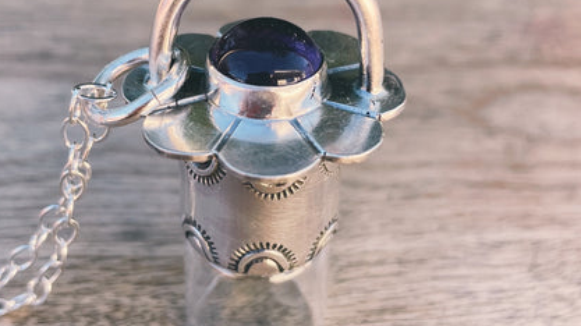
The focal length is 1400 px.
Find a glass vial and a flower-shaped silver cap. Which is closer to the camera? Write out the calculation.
Glass vial: at (254, 311), depth ≈ 14.8 cm
Flower-shaped silver cap: at (269, 102), depth ≈ 12.1 cm
Comparison: 12.1 < 14.8
Answer: flower-shaped silver cap
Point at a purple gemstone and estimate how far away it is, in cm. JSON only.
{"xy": [266, 53], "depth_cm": 12.1}
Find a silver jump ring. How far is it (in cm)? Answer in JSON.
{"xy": [144, 99], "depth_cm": 12.5}
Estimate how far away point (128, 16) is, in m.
0.188
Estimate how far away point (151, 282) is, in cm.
14.8
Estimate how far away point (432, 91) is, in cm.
17.7
